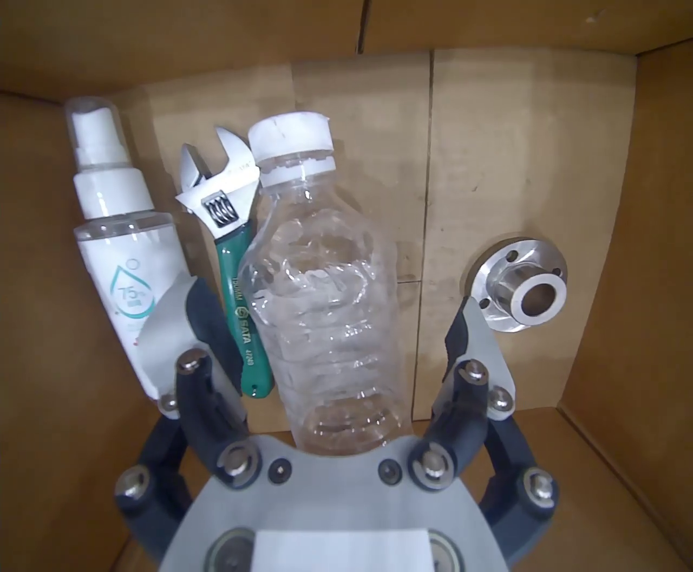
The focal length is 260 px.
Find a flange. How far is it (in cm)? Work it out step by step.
Position in the image: (518, 285)
Opposite edges: (498, 245), (544, 322)
Span in the image = √((544 − 498)² + (322 − 245)²) = 90 px
Physical span ≈ 4.7 cm
Depth = focal length × physical span / span in the image = 260 × 4.7 / 90 = 13.6 cm
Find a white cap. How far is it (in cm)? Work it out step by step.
Position in the image: (299, 131)
Opposite edges: (253, 155), (331, 136)
Span in the image = √((331 − 253)² + (155 − 136)²) = 80 px
Physical span ≈ 2.9 cm
Depth = focal length × physical span / span in the image = 260 × 2.9 / 80 = 9.4 cm
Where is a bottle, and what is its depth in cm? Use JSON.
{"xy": [131, 249], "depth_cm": 10.3}
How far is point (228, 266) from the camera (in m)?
0.14
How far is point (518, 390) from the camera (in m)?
0.18
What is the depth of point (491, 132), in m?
0.12
